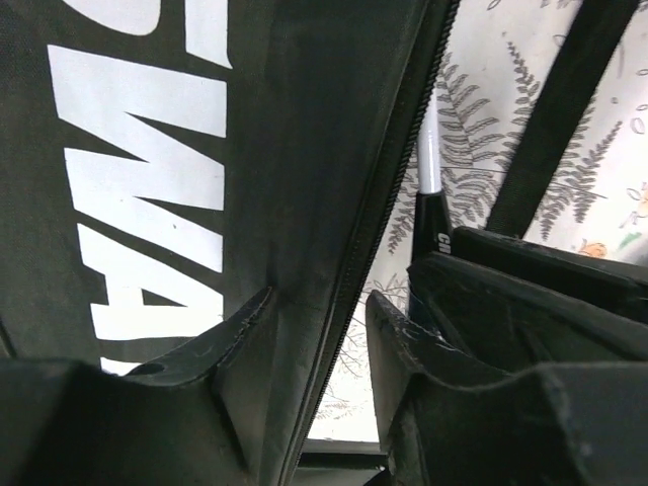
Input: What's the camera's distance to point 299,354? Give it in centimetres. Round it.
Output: 17 centimetres.
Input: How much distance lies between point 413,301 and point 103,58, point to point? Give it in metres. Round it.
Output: 0.12 metres.
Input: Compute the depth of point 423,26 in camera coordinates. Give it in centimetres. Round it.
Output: 11 centimetres.
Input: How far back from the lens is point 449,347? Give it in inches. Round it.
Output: 4 inches.
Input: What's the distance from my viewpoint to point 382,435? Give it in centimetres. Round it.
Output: 11 centimetres.
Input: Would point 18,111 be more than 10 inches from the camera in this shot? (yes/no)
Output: No.
